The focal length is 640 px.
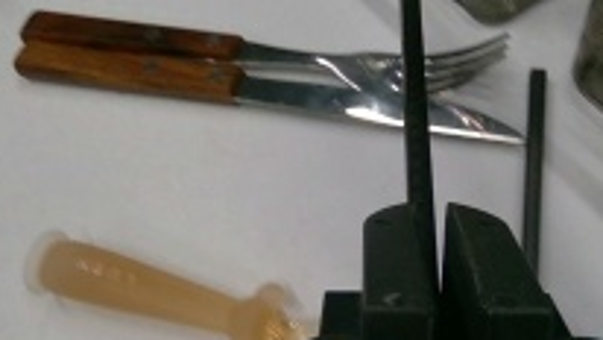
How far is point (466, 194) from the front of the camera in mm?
207

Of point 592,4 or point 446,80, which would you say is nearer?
point 592,4

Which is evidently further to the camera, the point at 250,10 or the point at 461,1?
the point at 250,10

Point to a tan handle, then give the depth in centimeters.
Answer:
(156, 288), 19.2 centimeters

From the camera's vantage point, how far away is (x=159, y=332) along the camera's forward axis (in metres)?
0.199

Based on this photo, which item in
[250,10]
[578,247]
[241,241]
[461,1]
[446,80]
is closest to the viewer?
[578,247]

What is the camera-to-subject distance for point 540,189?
20.2cm

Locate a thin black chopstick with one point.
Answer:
(411, 63)

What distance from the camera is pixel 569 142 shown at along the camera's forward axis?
0.213 metres

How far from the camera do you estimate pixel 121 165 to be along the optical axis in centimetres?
24.2

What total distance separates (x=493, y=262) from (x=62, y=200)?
191mm

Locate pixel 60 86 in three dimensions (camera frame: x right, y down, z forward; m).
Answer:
(-0.097, -0.033, 0.272)

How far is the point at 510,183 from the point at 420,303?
14.6 centimetres

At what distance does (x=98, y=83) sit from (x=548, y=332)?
228 mm

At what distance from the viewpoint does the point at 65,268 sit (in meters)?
0.199

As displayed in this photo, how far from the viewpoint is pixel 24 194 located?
0.241 m

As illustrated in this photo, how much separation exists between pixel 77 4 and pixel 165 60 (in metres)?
0.075

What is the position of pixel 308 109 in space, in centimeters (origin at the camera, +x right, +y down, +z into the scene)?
(0.3, -2.2, 23.6)

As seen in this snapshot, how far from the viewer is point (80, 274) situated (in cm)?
19.7
